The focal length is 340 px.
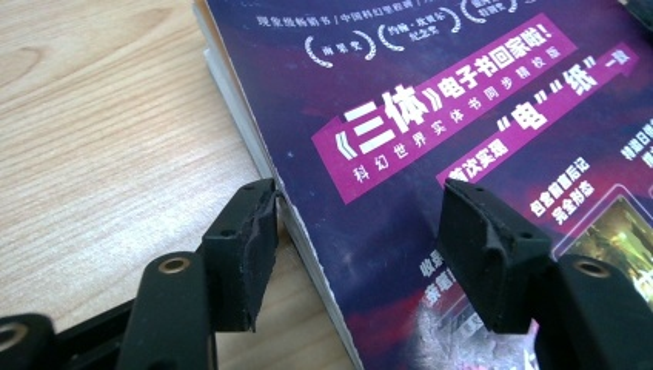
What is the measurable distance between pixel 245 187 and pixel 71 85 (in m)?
0.092

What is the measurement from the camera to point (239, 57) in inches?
4.06

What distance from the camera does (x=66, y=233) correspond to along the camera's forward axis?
0.344 ft

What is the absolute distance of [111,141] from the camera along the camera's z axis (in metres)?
0.118

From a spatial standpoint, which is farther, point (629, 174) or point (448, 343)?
point (629, 174)

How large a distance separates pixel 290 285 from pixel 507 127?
0.290ft

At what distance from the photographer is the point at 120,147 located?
0.117 metres

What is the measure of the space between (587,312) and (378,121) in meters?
0.071

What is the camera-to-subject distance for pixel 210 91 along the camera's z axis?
12.8 centimetres

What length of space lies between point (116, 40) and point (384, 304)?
0.142 m

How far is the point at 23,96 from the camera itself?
0.121 metres

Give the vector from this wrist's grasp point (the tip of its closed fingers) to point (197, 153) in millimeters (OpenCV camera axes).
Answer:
(-55, -19, 5)

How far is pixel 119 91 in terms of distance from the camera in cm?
12.5

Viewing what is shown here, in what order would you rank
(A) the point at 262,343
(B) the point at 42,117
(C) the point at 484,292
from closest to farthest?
1. (C) the point at 484,292
2. (A) the point at 262,343
3. (B) the point at 42,117

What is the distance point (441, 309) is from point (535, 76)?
0.095m

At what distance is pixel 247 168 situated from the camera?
0.118 metres

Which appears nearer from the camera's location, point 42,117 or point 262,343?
point 262,343

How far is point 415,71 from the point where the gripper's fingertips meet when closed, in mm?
52

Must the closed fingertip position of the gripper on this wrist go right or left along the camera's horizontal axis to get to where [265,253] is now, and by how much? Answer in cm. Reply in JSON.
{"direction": "left", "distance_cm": 2.4}

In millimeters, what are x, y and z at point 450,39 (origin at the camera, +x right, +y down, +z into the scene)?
(47, -56, 128)

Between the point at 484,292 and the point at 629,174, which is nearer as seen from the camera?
the point at 484,292

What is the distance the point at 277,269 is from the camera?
105 millimetres

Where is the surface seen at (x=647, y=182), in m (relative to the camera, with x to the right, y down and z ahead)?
(0.104, -0.001, 0.108)

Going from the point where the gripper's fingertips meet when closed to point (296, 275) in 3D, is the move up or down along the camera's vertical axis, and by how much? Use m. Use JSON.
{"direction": "down", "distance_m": 0.021}

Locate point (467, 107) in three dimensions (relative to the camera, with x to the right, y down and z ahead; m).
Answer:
(0.048, -0.027, 0.113)

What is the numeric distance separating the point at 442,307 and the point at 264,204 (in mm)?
54

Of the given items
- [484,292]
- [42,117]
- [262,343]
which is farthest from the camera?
[42,117]
